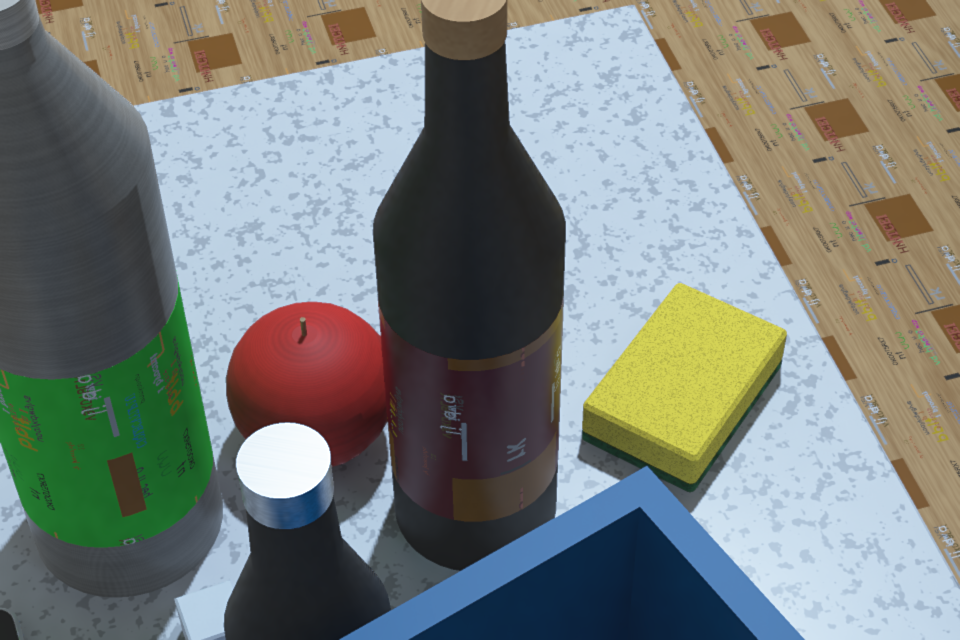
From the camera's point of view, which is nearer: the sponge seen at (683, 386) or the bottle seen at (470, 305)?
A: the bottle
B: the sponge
A
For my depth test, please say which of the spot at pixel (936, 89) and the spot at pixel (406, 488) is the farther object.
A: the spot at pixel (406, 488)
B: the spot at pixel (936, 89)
B
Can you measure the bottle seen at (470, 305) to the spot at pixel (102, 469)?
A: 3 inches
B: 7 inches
B
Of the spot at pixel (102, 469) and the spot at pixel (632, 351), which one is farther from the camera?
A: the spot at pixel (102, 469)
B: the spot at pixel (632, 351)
B
